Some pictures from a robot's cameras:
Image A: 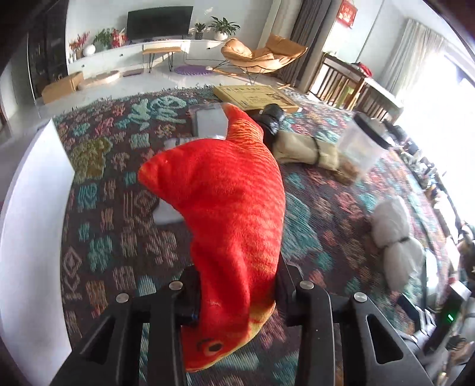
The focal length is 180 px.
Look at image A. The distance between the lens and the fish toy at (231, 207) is nine centimetres.
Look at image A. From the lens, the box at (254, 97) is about thirty-seven centimetres away.
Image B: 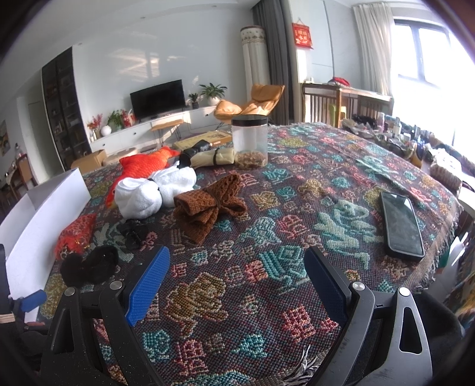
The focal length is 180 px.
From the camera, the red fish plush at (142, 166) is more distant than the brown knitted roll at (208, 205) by ten centimetres.
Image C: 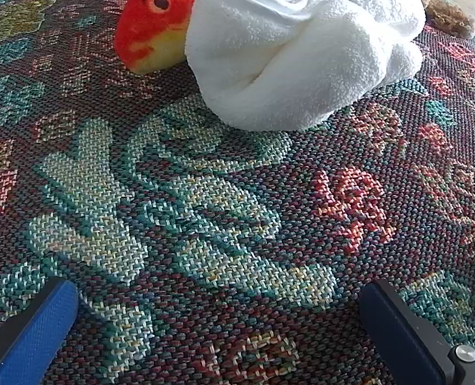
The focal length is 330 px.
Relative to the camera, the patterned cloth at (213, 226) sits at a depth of thirteen centimetres.
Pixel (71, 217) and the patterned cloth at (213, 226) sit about six centimetres from each other.
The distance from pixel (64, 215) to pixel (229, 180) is seven centimetres.
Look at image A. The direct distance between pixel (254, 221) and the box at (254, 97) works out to thirty-seven centimetres.
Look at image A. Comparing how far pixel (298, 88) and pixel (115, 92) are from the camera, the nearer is pixel (115, 92).
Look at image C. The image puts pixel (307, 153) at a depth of fifteen centimetres.
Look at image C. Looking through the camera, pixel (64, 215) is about twelve centimetres away.
